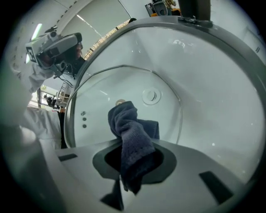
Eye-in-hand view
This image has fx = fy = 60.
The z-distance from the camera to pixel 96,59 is 21.3 centimetres.
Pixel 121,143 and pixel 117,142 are 0.6 centimetres apart.
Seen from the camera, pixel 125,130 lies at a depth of 8.1 centimetres.
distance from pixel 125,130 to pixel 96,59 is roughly 31.3 centimetres
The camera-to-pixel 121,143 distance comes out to 7.5 centimetres.
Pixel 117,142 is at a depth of 7.7 centimetres.
